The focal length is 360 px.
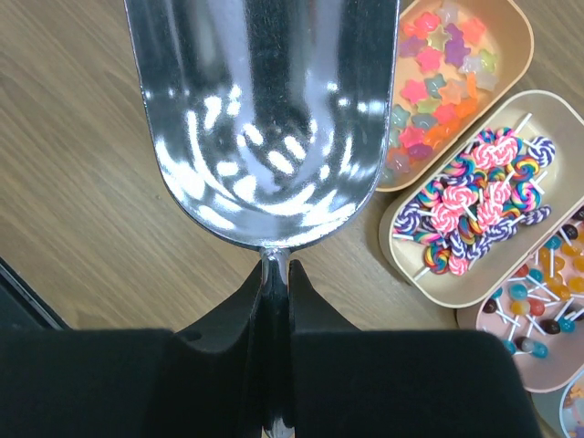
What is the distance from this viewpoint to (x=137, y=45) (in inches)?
3.38

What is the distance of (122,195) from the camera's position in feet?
1.033

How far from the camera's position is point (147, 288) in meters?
0.318

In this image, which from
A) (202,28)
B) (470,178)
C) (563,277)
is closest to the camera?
(202,28)

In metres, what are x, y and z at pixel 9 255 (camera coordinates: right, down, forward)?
(-0.252, 0.030, 0.313)

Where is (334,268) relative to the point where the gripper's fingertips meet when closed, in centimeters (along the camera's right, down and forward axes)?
(4.2, 2.4, 17.5)

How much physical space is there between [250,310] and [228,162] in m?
0.038

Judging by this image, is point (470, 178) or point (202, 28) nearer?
point (202, 28)

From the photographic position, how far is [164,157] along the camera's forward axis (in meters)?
0.093

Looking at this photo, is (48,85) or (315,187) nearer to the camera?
(315,187)

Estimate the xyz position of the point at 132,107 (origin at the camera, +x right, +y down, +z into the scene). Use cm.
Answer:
(-14.2, -10.0, 31.3)

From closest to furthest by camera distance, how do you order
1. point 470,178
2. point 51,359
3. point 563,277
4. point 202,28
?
point 51,359
point 202,28
point 470,178
point 563,277

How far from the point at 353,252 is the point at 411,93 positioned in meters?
0.149

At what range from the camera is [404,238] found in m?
0.309

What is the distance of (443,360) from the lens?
0.032 m

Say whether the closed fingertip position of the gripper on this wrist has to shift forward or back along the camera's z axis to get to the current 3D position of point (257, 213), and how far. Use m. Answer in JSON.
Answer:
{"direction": "back", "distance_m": 0.054}

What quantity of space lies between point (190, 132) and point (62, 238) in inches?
11.35

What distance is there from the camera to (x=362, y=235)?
32.4cm

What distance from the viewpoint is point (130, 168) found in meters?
0.314

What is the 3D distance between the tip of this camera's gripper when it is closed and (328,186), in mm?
64

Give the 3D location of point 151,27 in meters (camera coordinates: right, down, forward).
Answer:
(-0.034, -0.046, 0.084)

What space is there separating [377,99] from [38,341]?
0.083 m

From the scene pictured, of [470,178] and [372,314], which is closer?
[470,178]

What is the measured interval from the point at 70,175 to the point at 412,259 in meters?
0.313

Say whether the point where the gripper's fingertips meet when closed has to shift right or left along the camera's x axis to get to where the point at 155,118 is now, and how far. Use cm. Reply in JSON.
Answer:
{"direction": "left", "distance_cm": 3.0}

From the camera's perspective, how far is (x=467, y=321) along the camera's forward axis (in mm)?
301

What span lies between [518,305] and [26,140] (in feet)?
1.505
